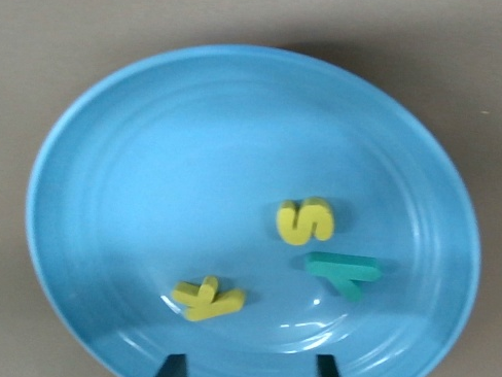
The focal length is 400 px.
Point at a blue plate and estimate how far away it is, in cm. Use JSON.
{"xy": [130, 147], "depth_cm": 16.9}
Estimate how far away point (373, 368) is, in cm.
20.7
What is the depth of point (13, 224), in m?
0.21
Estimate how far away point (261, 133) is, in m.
0.16
